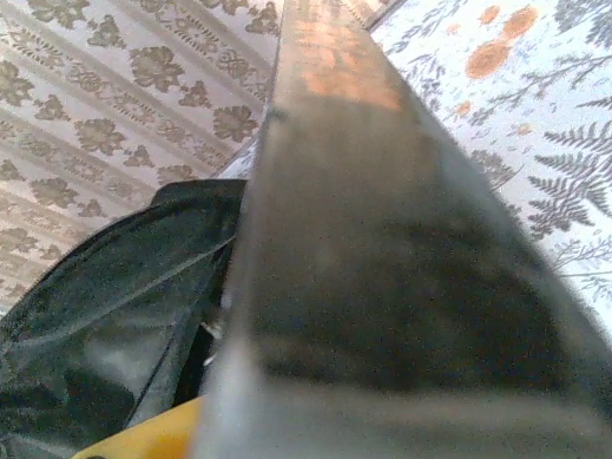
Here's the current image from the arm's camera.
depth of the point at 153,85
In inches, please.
The point at 153,85 sits about 24.2 inches away.
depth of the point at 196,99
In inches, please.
The point at 196,99 sits about 25.2 inches away.
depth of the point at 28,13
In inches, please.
The point at 28,13 sits about 20.4 inches away.
